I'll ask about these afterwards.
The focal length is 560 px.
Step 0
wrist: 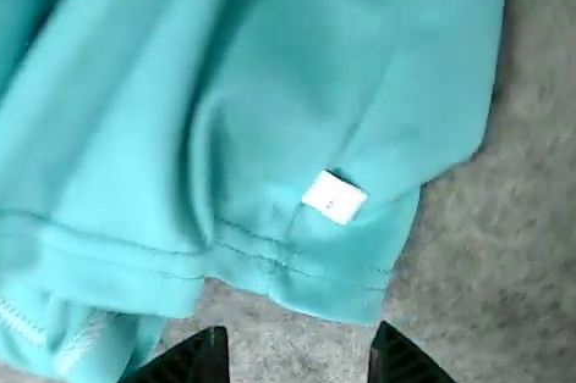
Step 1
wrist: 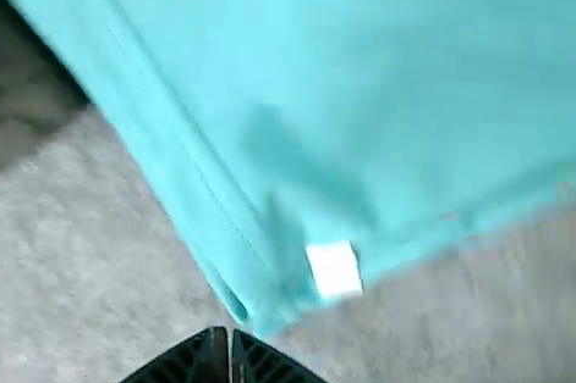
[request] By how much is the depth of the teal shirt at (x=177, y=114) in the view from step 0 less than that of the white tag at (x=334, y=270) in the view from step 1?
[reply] 1.7 inches.
